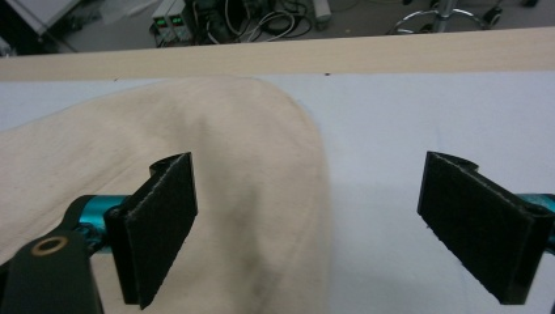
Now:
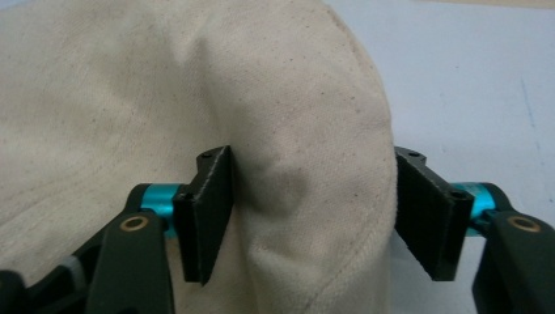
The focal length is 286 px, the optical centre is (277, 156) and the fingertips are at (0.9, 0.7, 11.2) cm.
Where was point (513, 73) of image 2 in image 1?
[431, 122]
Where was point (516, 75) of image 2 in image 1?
[433, 123]
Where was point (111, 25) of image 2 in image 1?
[149, 107]
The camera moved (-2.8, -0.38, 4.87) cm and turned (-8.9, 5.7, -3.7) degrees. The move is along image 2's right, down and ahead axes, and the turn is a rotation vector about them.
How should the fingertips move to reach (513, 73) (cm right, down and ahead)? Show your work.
In image 1: (431, 122)
Lens distortion: small
Without the rotation = (431, 122) rotated by (8.9, -5.7, 3.7) degrees = (403, 88)
Shift in x = 403 - 513 = -110 px
Pixels from centre = 403 - 277 = 126 px
Depth = (focal length × move right - pixels from centre × move ahead) / shift = (286 × (-2.8) - 126 × 4.87) / (-110) = (-800.8 - 613.62) / (-110) = -1414.42 / (-110) = 12.9 cm
Right of the camera ≈ 10.8 cm
Down from the camera ≈ -3.8 cm
Offset = (right, down, depth) - fingertips = (10.8, -3.8, 12.9) - (0.9, 0.7, 11.2) = (9.9, -4.5, 1.7) cm
Is that point where the fingertips would close? no
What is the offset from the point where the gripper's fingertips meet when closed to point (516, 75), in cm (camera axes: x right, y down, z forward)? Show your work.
In image 1: (433, 123)
Lens distortion: small
Without the rotation = (433, 123) rotated by (8.9, -5.7, 3.7) degrees = (405, 89)
Shift in x = 405 - 516 = -111 px
Pixels from centre = 405 - 277 = 128 px
Depth = (focal length × move right - pixels from centre × move ahead) / shift = (286 × (-2.8) - 128 × 4.87) / (-111) = (-800.8 - 623.36) / (-111) = -1424.16 / (-111) = 12.8 cm
Right of the camera = (x - centre x) × depth / focal length = (516 - 277) × 12.8 / 286 = 10.7 cm
Down from the camera = (y - centre y) × depth / focal length = (75 - 156) × 12.8 / 286 = -3.6 cm
Offset = (right, down, depth) - fingertips = (10.7, -3.6, 12.8) - (0.9, 0.7, 11.2) = (9.8, -4.3, 1.6) cm
Is that point where the fingertips would close? no
